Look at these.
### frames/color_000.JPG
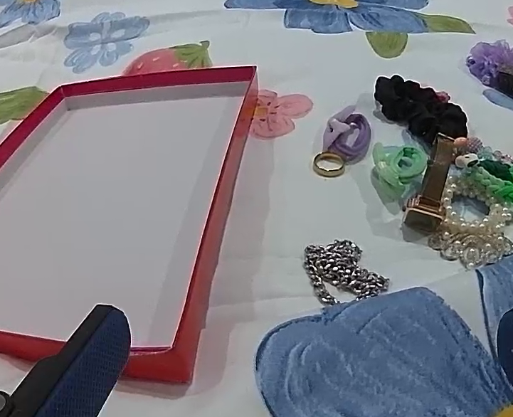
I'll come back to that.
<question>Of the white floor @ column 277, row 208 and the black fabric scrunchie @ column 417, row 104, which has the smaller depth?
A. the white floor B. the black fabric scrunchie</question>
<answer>A</answer>
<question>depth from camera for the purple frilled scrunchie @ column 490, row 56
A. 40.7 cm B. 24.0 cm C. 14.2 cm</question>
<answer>A</answer>
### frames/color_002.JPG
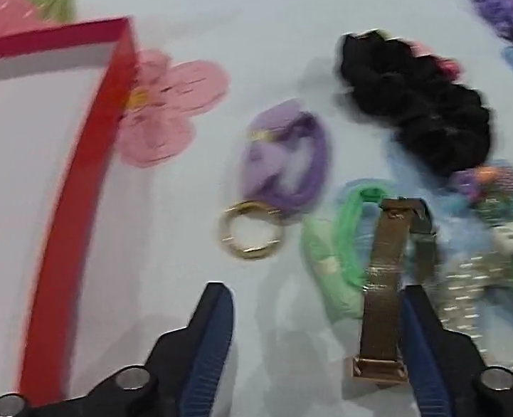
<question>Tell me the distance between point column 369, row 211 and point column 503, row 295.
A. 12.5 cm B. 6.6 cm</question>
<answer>B</answer>
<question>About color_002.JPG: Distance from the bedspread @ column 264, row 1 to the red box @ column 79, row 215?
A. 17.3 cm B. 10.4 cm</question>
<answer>A</answer>
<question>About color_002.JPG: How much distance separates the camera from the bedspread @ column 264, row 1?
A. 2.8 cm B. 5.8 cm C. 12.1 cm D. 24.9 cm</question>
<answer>D</answer>
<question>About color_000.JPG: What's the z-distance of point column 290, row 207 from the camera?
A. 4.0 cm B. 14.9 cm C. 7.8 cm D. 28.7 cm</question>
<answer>D</answer>
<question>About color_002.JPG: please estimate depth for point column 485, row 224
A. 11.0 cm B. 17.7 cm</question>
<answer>B</answer>
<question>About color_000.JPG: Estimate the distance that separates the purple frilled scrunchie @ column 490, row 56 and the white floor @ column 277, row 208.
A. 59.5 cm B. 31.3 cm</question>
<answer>B</answer>
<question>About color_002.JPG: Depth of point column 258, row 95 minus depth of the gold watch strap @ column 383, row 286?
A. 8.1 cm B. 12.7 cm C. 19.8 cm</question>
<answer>A</answer>
